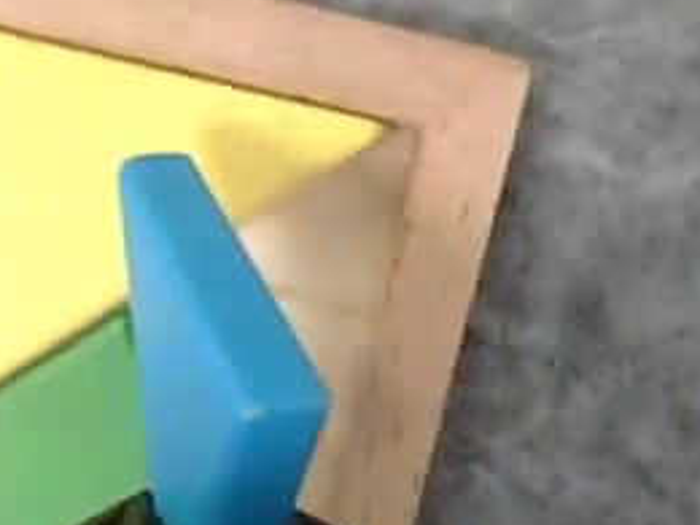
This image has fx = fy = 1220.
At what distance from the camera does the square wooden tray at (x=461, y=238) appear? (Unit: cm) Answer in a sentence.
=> It's roughly 13.7cm from the lens.
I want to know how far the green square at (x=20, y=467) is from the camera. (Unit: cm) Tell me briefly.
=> 13.4cm, roughly.
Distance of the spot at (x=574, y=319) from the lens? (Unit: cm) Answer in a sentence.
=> The spot at (x=574, y=319) sits about 14.5cm away.
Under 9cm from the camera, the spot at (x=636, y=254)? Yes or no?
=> No
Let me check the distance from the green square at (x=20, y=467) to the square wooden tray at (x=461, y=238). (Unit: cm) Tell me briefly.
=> Estimated: 5.5cm.
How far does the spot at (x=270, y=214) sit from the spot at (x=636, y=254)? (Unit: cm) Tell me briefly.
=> Close to 4.3cm.
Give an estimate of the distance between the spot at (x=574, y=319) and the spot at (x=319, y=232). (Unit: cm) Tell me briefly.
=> About 3.2cm.
